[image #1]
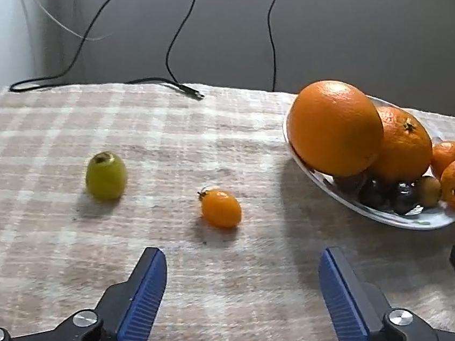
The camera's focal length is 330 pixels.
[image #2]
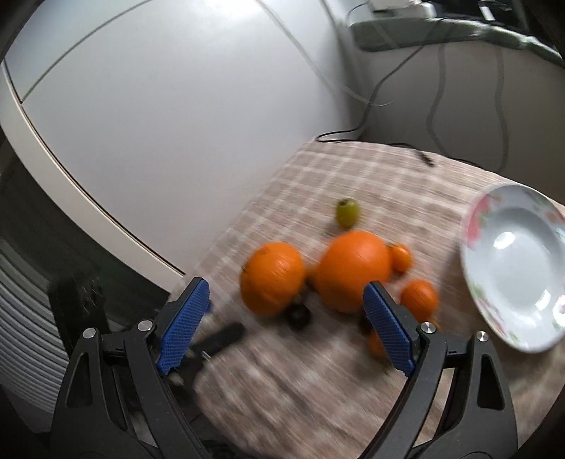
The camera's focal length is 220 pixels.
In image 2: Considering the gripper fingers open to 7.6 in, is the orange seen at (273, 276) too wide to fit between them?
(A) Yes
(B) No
B
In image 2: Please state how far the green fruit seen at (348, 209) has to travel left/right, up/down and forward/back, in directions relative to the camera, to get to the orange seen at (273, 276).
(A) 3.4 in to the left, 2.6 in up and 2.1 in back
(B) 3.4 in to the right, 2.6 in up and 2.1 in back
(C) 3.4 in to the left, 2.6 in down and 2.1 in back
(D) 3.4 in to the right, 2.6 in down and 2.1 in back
C
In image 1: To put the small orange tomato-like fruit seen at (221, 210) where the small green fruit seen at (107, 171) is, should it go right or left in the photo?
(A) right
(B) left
B
